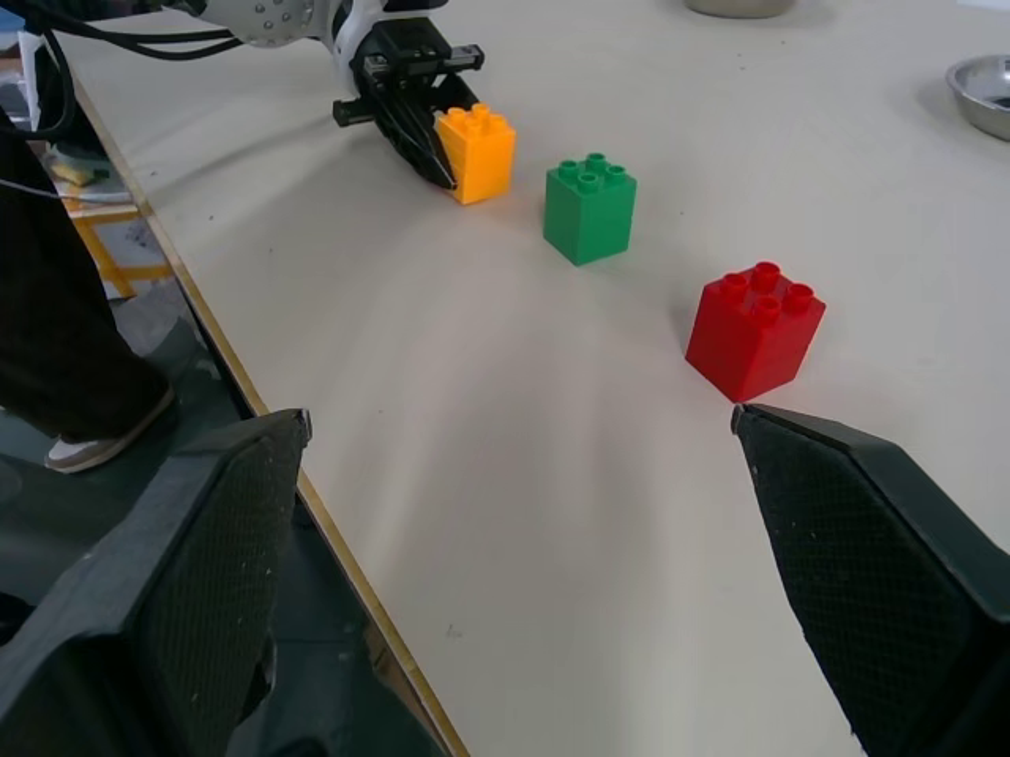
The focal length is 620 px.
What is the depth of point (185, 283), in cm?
30.6
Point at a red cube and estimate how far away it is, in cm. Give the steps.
Position in the image: (756, 330)
Edge pixels: (721, 393), (779, 268)
Size in the image = sqrt((779 - 721)**2 + (393 - 268)**2) = 138 px
Real size ~ 5.1 cm
Distance from the camera = focal length * real size / size in the image = 620 * 5.1 / 138 = 22.9 cm
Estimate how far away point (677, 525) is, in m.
0.20
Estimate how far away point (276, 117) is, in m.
0.45
